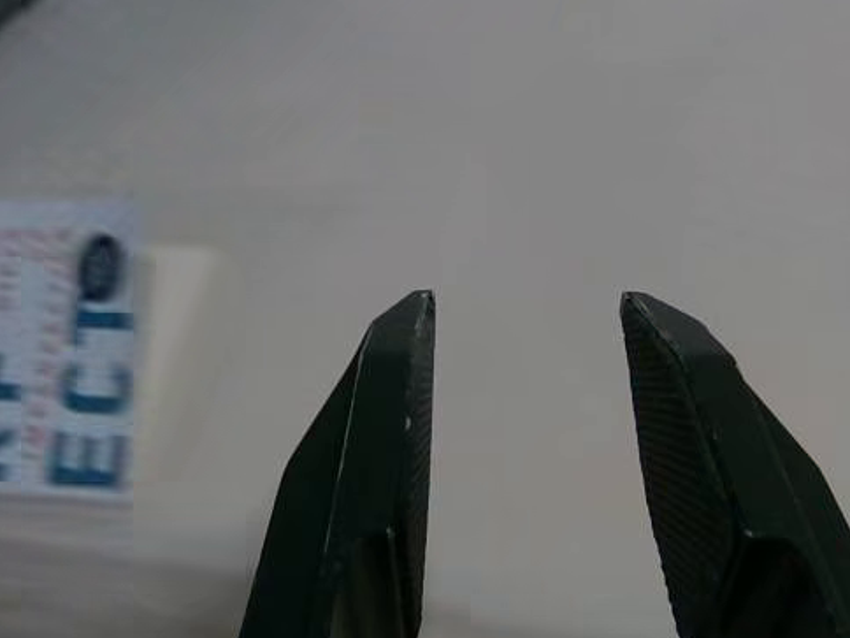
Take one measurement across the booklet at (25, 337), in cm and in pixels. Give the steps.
True size ≈ 14.9 cm
Opposite edges: (25, 201), (25, 494)
Size in the image = 494 - 201 = 293 px
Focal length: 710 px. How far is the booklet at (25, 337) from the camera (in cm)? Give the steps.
Distance from the camera = focal length × true size / size in the image = 710 × 14.9 / 293 = 36.1 cm
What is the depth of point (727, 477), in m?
0.07
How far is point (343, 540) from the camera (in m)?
0.07
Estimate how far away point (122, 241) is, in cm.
35.8
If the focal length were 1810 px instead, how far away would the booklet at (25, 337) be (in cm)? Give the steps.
Distance from the camera = focal length × true size / size in the image = 1810 × 14.9 / 293 = 92.0 cm
